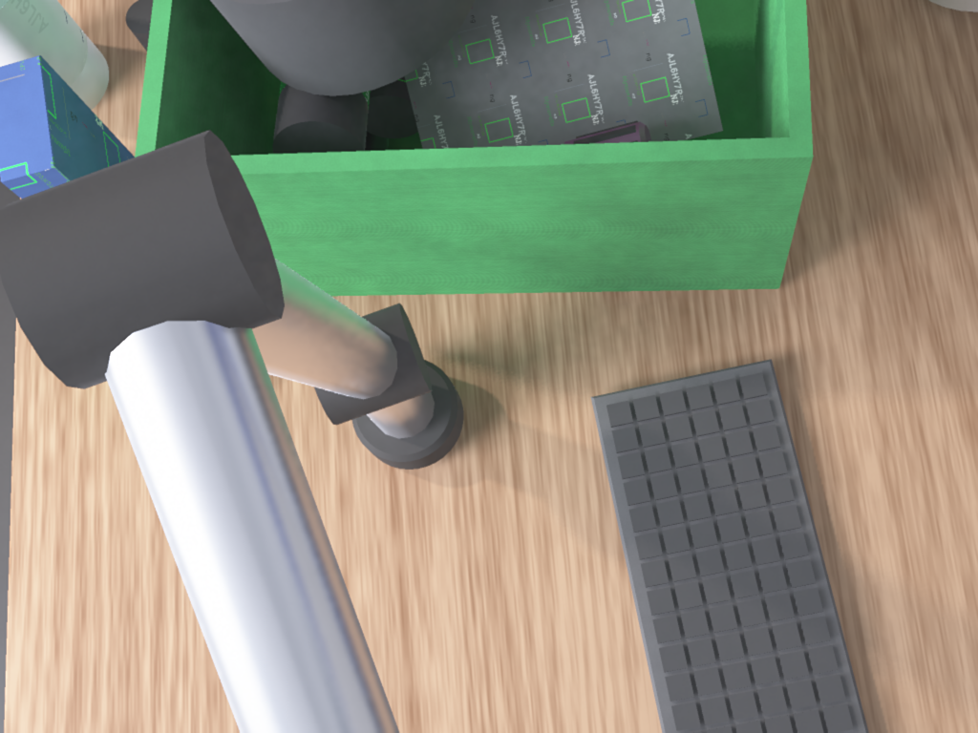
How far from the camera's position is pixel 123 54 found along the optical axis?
1042mm

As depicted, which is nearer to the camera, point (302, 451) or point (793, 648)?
point (793, 648)

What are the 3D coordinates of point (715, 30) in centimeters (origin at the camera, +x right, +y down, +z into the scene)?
(17.6, -26.1, 97.0)

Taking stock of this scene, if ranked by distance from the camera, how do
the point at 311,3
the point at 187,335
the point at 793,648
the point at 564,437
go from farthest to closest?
the point at 564,437 > the point at 793,648 > the point at 311,3 > the point at 187,335

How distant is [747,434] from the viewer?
34.09 inches

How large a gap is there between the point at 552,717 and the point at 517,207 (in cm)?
34.4

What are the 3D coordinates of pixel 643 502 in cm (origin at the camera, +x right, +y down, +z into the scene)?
(10.6, 9.4, 86.4)

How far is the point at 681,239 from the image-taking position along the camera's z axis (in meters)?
0.82

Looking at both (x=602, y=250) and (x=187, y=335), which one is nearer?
(x=187, y=335)

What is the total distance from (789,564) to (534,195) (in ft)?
0.99

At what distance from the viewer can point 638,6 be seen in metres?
0.84

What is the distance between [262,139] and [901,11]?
0.50 m

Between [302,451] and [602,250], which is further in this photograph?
[302,451]

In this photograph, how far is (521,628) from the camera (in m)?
0.87

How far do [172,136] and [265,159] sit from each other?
0.08 meters

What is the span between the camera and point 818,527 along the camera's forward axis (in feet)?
2.82

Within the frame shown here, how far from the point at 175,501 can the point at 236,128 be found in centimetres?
59.0

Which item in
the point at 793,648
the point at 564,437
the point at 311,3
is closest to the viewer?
the point at 311,3

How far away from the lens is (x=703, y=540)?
850 mm

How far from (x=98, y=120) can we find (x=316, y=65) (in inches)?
9.59

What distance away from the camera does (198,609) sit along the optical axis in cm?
37.0

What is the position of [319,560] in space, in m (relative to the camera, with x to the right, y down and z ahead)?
(-0.050, 0.058, 0.371)

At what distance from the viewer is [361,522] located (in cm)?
90.3
